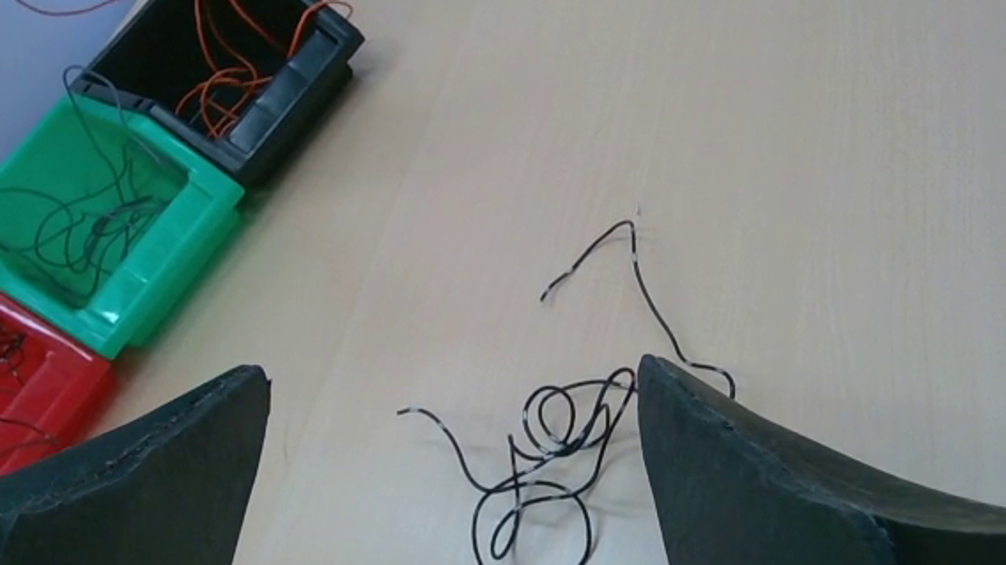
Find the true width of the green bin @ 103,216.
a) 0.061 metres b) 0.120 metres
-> b) 0.120 metres
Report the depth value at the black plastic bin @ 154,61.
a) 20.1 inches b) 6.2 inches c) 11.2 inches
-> a) 20.1 inches
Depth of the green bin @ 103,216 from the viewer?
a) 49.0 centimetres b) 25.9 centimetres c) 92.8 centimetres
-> a) 49.0 centimetres
